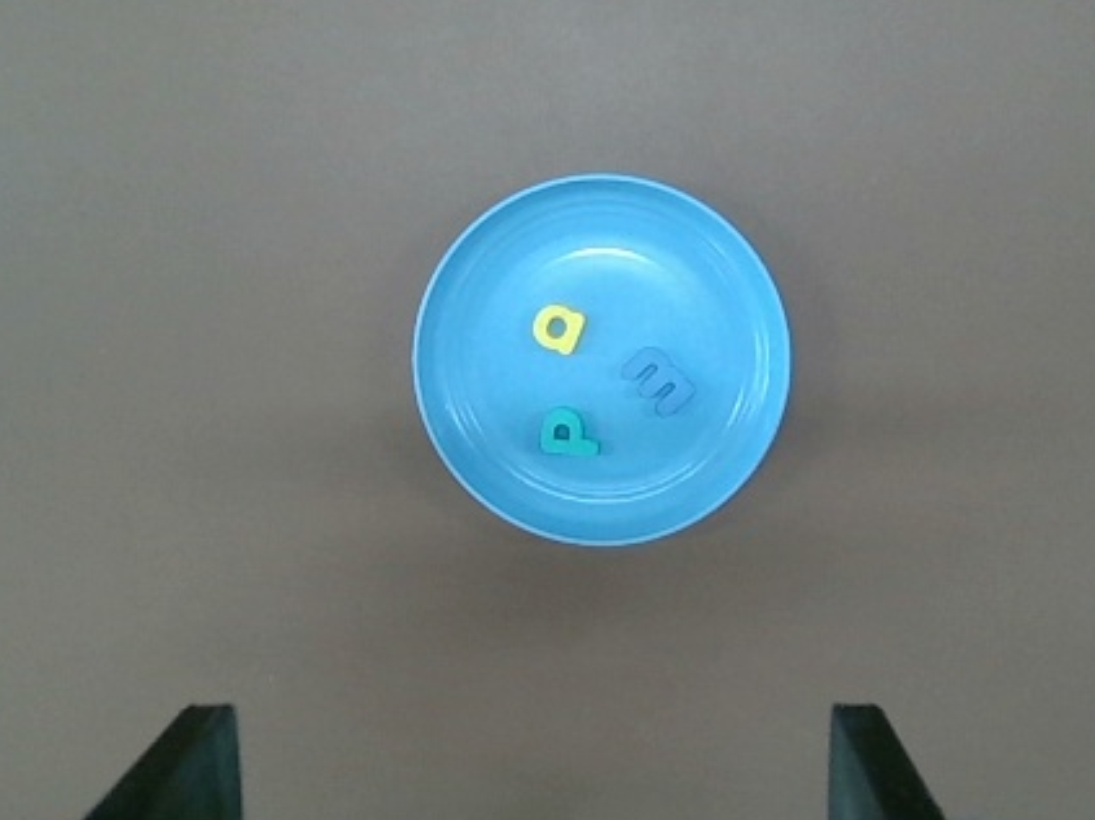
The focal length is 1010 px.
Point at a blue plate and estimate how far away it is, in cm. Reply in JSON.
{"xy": [601, 329], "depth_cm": 54.7}
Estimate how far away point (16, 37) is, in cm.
53.7
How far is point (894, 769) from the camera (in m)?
0.13
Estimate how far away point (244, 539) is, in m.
0.57
